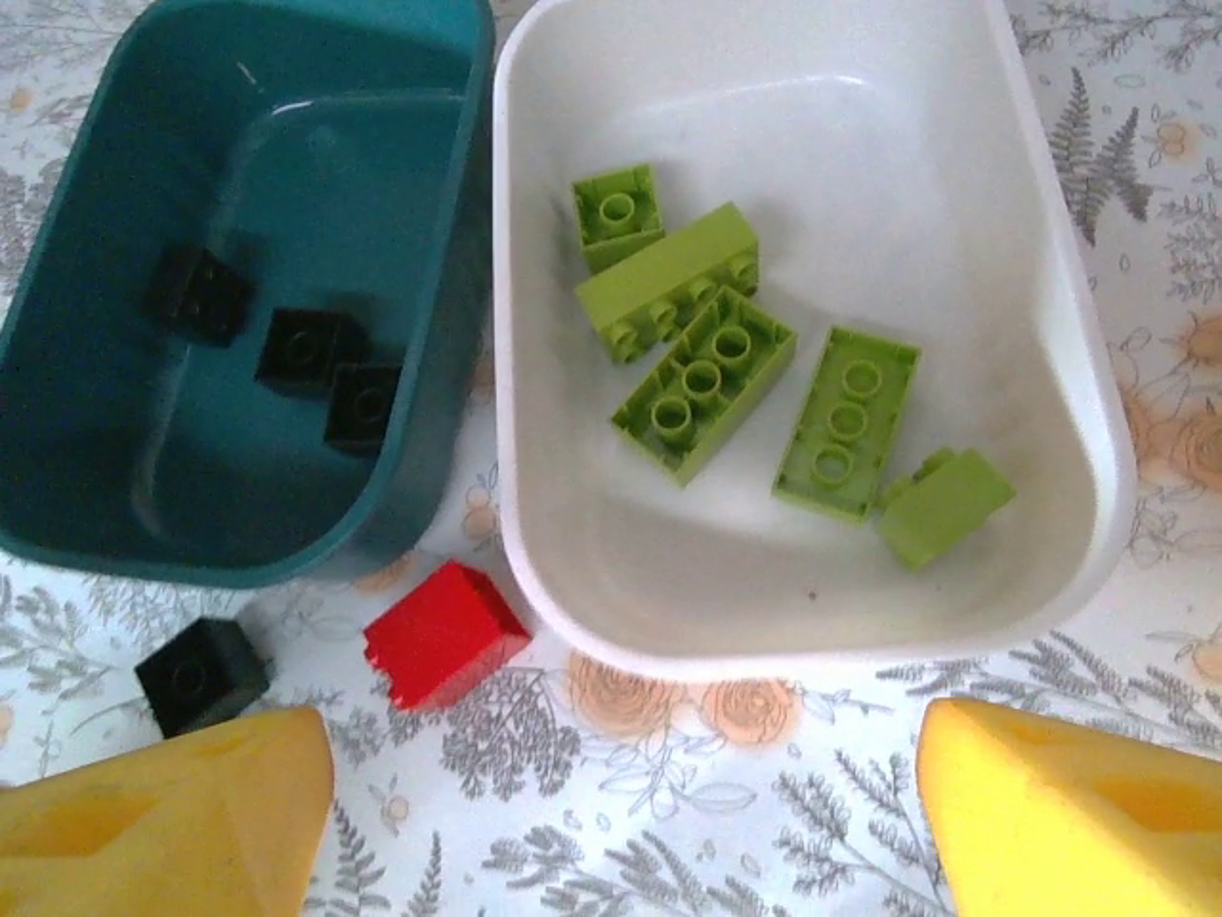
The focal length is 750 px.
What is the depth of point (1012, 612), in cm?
18.6
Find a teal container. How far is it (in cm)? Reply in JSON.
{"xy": [77, 438], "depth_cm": 28.5}
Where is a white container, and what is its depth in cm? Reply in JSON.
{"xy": [1070, 346], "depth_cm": 19.8}
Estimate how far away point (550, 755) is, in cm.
25.0
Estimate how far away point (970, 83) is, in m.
0.243
